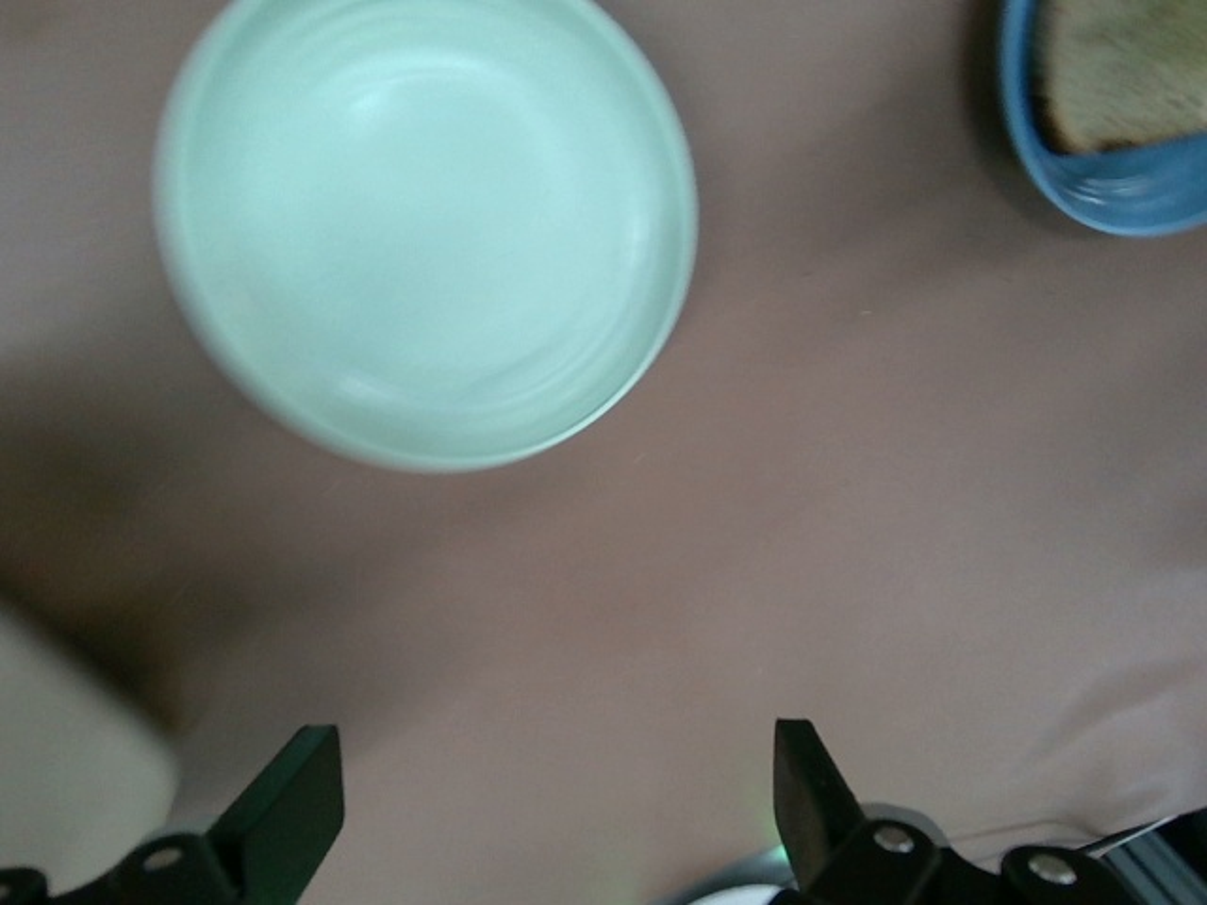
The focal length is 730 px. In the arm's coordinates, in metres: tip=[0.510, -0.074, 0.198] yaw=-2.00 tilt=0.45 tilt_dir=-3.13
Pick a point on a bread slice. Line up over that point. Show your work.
Bread slice: pixel (1121, 65)
Where the gripper would land: (498, 398)
Error right in the picture ≈ 0.274 m
Error up in the picture ≈ 0.131 m
Picture right, in the arm's axes = (cos(yaw), sin(yaw)) = (cos(-2.00), sin(-2.00)) = (-0.416, -0.909)
Picture up, in the arm's axes = (-sin(yaw), cos(yaw)) = (0.909, -0.416)
Move = error right × picture right + error up × picture up = 0.274 × (-0.416, -0.909) + 0.131 × (0.909, -0.416) = (0.005, -0.304) m
Target = tip + move = (0.510, -0.074) + (0.005, -0.304) = (0.515, -0.378) m
Distance to move = √(0.005² + (-0.304)²) = 0.304 m
Lined up before the move (within 0.02 m)? 0.304 ≥ 0.02, so no
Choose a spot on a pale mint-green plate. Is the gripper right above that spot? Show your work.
Pale mint-green plate: pixel (425, 202)
Where the gripper would land: (498, 398)
Error right in the picture ≈ -0.021 m
Error up in the picture ≈ 0.087 m
Picture right, in the arm's axes = (cos(yaw), sin(yaw)) = (cos(-2.00), sin(-2.00)) = (-0.416, -0.909)
Picture up, in the arm's axes = (-sin(yaw), cos(yaw)) = (0.909, -0.416)
Move = error right × picture right + error up × picture up = -0.021 × (-0.416, -0.909) + 0.087 × (0.909, -0.416) = (0.088, -0.017) m
Target = tip + move = (0.510, -0.074) + (0.088, -0.017) = (0.598, -0.091) m
Distance to move = √(0.088² + (-0.017)²) = 0.090 m
Lined up (within 0.02 m)? 0.090 ≥ 0.02, so no
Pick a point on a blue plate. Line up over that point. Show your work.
Blue plate: pixel (1138, 189)
Where the gripper would land: (498, 398)
Error right in the picture ≈ 0.318 m
Error up in the picture ≈ 0.077 m
Picture right, in the arm's axes = (cos(yaw), sin(yaw)) = (cos(-2.00), sin(-2.00)) = (-0.416, -0.909)
Picture up, in the arm's axes = (-sin(yaw), cos(yaw)) = (0.909, -0.416)
Move = error right × picture right + error up × picture up = 0.318 × (-0.416, -0.909) + 0.077 × (0.909, -0.416) = (-0.062, -0.321) m
Target = tip + move = (0.510, -0.074) + (-0.062, -0.321) = (0.448, -0.395) m
Distance to move = √((-0.062)² + (-0.321)²) = 0.327 m
Lined up before the move (within 0.02 m)? 0.327 ≥ 0.02, so no
